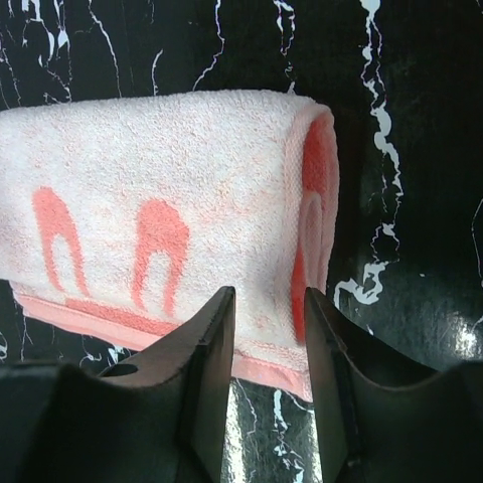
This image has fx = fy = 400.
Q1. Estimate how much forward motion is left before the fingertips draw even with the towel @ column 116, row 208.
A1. Roughly 2.5 inches.

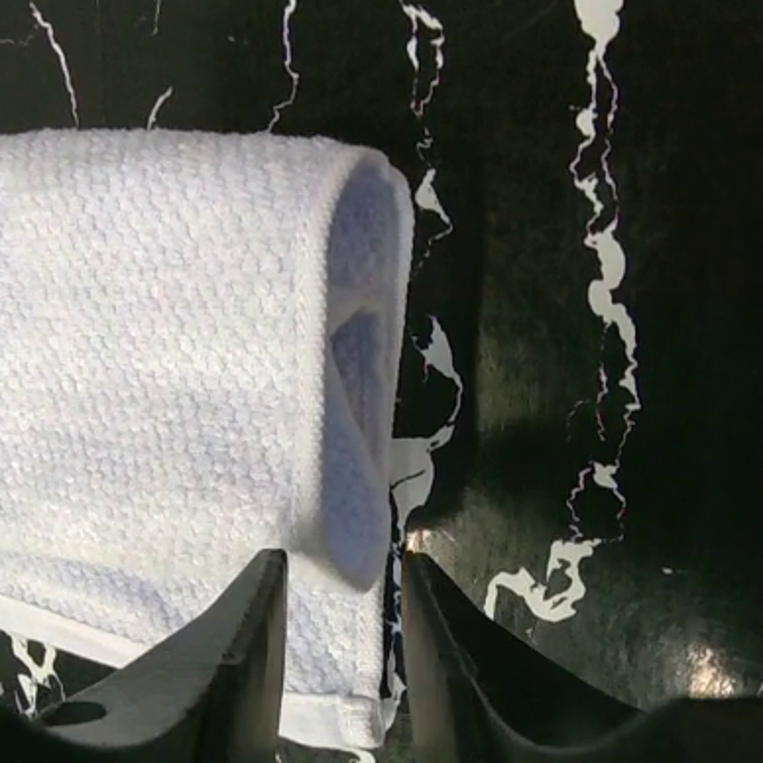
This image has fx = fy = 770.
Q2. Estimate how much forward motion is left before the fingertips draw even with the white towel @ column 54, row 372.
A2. Roughly 1.9 inches.

